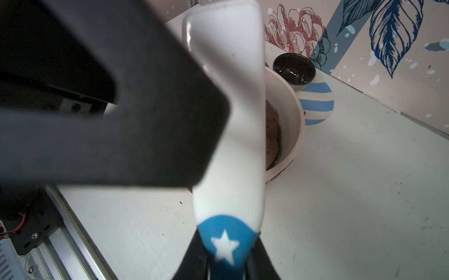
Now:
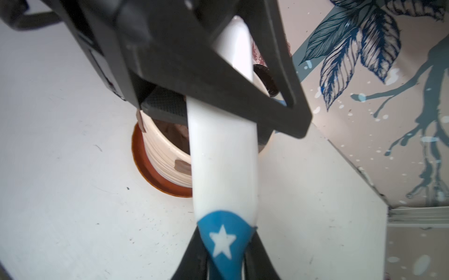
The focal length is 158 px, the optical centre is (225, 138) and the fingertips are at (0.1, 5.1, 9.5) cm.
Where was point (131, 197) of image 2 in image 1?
[184, 210]
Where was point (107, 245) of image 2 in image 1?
[172, 252]
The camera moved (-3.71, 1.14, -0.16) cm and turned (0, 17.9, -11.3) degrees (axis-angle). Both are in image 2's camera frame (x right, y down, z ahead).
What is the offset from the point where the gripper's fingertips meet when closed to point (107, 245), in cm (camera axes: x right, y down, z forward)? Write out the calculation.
Match in image 1: (172, 252)
Lens distortion: small, but non-square pixels can throw off triangulation
Depth ≈ 24.7 cm
Right of the camera ≈ -18.5 cm
Down from the camera ≈ 15.8 cm
From the fingertips = (right, down, depth) − fingertips = (-18.5, 15.8, 24.7) − (0.1, 5.1, 9.5) = (-18.6, 10.7, 15.2) cm
Between the fingers? no
